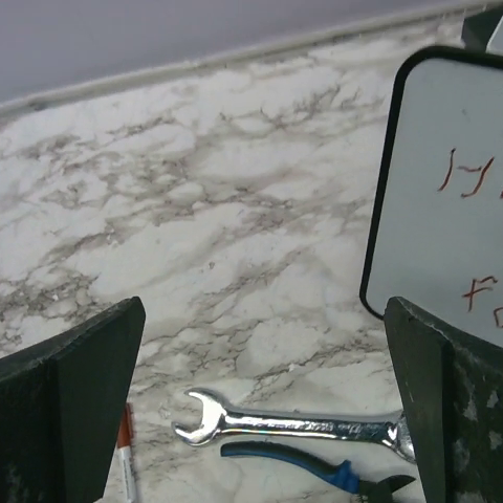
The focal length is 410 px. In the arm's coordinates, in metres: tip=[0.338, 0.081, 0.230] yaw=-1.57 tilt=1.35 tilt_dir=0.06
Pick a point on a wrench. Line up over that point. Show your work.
Wrench: at (223, 419)
Spot straight below the gripper: (339, 395)
Gap right in the picture ≈ -0.097 m
Gap up in the picture ≈ -0.017 m
Picture right, in the arm's axes = (cos(yaw), sin(yaw)) = (cos(-1.57), sin(-1.57)) = (0.001, -1.000)
Picture up, in the arm's axes = (-sin(yaw), cos(yaw)) = (1.000, 0.001)
Move = gap right × picture right + gap up × picture up = -0.097 × (0.001, -1.000) + (-0.017) × (1.000, 0.001) = (-0.017, 0.097) m
Target = tip + move = (0.338, 0.081) + (-0.017, 0.097) = (0.321, 0.178) m
Length of the move = √((-0.017)² + 0.097²) = 0.098 m
Lined up to begin with (within 0.02 m)? 0.098 ≥ 0.02, so no
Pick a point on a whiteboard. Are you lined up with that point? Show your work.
Whiteboard: at (490, 225)
Spot straight below the gripper: (339, 395)
Gap right in the picture ≈ 0.107 m
Gap up in the picture ≈ 0.067 m
Picture right, in the arm's axes = (cos(yaw), sin(yaw)) = (cos(-1.57), sin(-1.57)) = (0.001, -1.000)
Picture up, in the arm's axes = (-sin(yaw), cos(yaw)) = (1.000, 0.001)
Move = gap right × picture right + gap up × picture up = 0.107 × (0.001, -1.000) + 0.067 × (1.000, 0.001) = (0.067, -0.107) m
Target = tip + move = (0.338, 0.081) + (0.067, -0.107) = (0.405, -0.026) m
Length of the move = √(0.067² + (-0.107)²) = 0.126 m
Lined up (within 0.02 m)? 0.126 ≥ 0.02, so no
